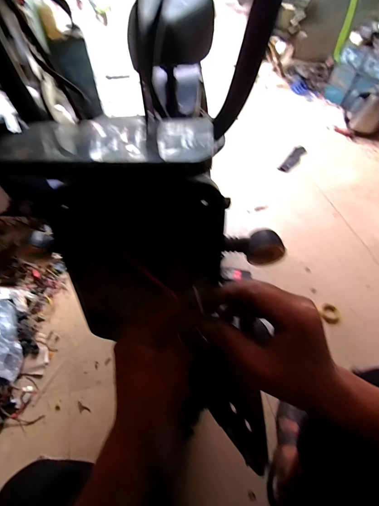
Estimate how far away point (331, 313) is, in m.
0.899
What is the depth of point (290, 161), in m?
1.355
